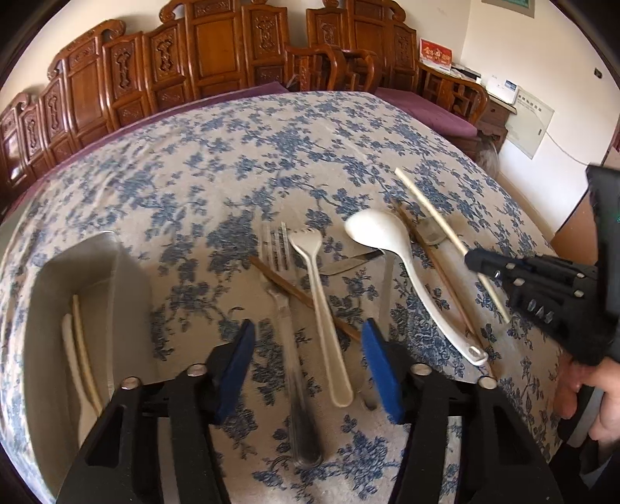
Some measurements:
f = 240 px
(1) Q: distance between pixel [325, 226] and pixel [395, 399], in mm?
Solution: It's about 169 millimeters.
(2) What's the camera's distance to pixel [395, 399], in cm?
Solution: About 6.8 centimeters.
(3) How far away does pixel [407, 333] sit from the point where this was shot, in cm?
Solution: 15.9 centimeters from the camera.
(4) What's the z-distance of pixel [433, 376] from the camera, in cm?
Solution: I'd say 7.0 centimeters.
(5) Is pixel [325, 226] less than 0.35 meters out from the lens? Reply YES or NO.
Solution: YES.
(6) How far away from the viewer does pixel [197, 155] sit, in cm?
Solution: 29.0 centimeters, roughly.
